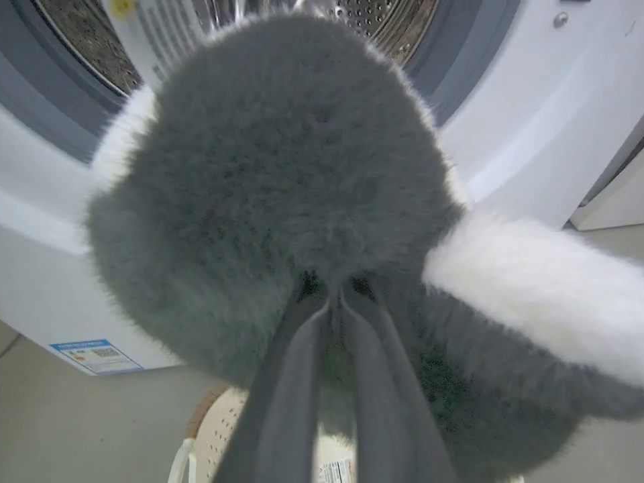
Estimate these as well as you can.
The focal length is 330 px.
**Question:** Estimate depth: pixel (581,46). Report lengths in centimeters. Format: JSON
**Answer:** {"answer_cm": 20.9}

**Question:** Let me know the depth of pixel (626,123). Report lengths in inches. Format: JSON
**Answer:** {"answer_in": 9.5}

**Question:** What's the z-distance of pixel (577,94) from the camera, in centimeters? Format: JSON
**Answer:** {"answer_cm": 22.5}

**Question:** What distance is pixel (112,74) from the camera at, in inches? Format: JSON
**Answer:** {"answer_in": 11.3}

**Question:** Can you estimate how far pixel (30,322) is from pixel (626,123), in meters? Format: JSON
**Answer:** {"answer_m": 0.599}

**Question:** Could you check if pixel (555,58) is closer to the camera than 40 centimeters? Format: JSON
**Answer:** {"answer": true}

